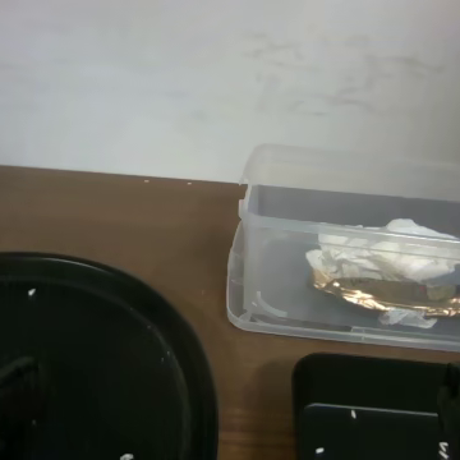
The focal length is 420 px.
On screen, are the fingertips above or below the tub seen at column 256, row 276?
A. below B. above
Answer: A
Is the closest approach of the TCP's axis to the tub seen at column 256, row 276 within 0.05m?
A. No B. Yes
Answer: A
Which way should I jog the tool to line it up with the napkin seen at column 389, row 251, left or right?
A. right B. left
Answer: A
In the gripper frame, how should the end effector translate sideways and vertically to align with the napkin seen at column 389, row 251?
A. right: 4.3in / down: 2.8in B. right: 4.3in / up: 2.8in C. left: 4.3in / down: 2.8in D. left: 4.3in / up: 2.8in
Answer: A
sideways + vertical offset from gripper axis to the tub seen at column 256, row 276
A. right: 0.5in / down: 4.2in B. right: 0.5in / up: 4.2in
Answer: A
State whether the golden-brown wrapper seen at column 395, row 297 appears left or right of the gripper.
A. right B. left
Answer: A
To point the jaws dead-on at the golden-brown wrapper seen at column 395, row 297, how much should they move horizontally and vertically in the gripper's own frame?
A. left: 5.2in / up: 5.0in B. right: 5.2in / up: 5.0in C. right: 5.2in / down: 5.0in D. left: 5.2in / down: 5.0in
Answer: C
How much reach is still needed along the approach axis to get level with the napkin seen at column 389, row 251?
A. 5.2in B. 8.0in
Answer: B
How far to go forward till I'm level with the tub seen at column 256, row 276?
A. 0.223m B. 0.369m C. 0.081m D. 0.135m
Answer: A
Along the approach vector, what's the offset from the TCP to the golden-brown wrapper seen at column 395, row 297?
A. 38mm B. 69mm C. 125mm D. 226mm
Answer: D
